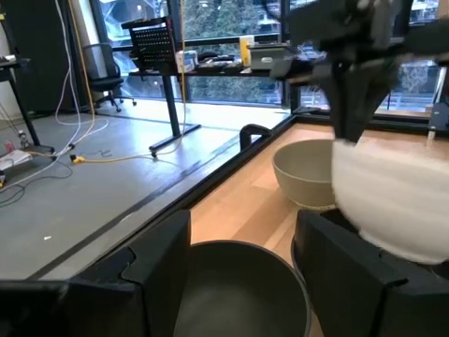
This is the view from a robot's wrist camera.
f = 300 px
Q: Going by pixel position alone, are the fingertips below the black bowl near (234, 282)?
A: No.
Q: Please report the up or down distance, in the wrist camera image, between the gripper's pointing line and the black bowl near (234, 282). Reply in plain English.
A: Should be 15.3 centimetres down.
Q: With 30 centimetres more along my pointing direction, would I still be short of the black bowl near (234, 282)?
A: No.
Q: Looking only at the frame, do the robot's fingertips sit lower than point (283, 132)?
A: Yes.
